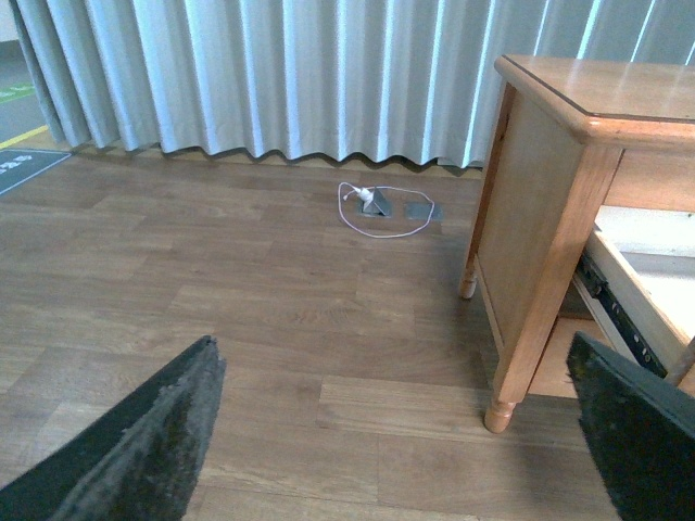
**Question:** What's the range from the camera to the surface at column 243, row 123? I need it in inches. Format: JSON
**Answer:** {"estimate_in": 64.8}

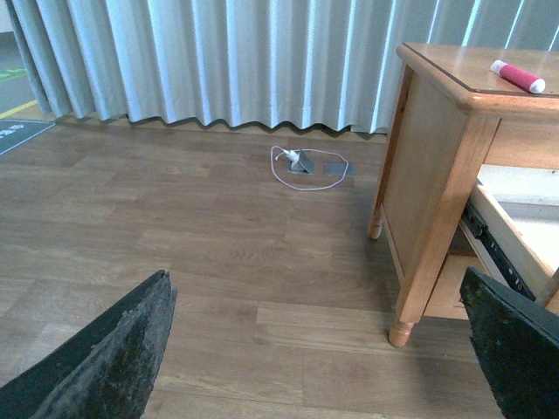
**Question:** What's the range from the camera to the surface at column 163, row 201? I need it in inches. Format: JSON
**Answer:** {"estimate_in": 46.0}

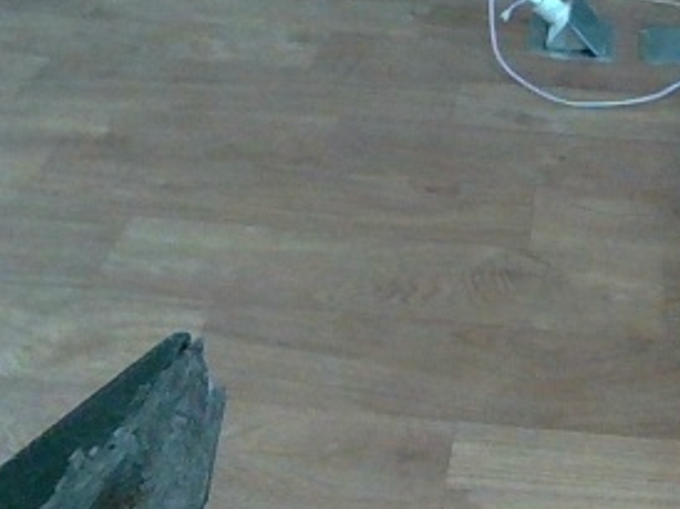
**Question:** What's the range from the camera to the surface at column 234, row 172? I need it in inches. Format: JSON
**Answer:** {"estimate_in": 45.0}

